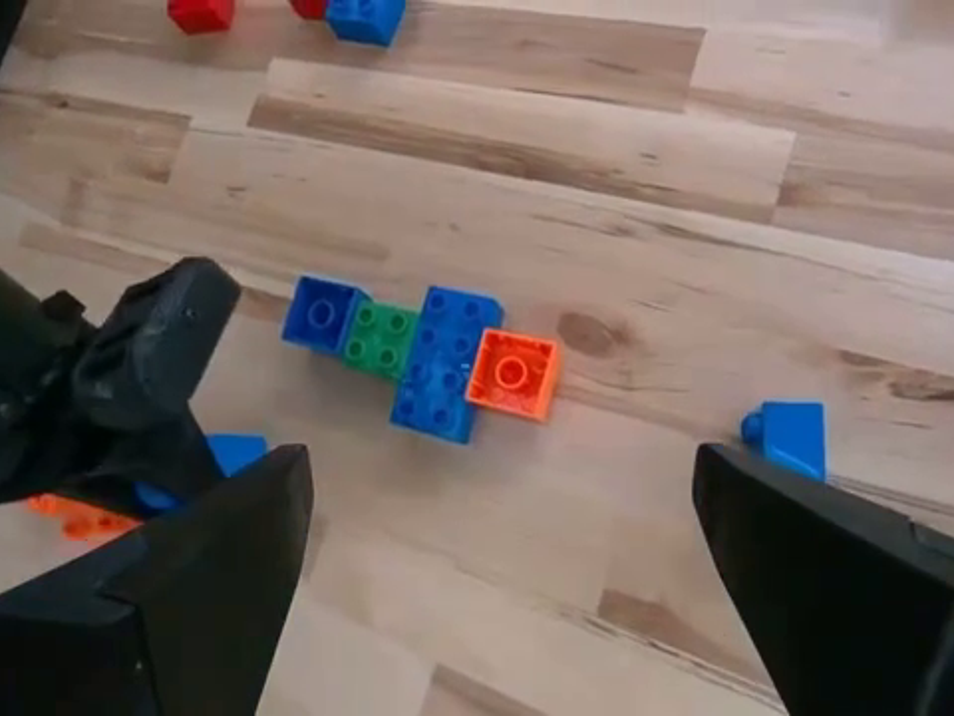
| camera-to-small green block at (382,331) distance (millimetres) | 294 |
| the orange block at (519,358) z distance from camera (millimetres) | 274 |
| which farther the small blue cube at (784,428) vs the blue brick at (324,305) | blue brick |
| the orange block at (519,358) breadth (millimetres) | 35 |
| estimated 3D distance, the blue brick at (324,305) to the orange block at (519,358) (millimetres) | 97 |
